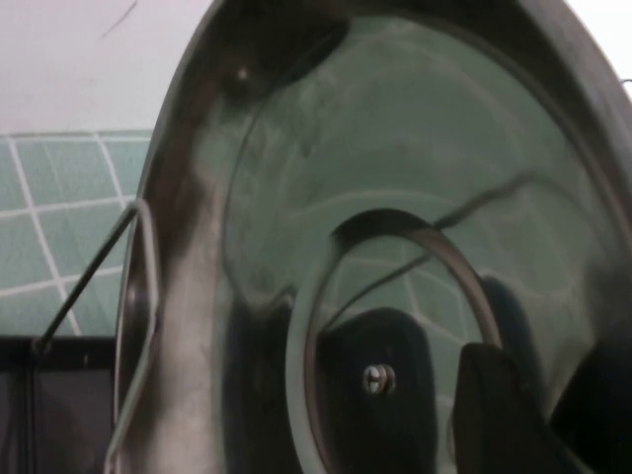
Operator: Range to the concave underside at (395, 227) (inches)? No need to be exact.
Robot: 7
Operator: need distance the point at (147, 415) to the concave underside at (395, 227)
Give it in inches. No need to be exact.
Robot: 5
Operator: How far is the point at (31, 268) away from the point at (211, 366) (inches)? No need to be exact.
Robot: 6
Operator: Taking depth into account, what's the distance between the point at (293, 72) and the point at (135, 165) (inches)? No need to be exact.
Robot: 10
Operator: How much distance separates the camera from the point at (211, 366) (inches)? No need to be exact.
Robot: 9
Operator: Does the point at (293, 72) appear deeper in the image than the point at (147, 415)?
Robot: No.
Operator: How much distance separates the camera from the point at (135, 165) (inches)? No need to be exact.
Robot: 16
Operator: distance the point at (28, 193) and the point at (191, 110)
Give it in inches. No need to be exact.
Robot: 7
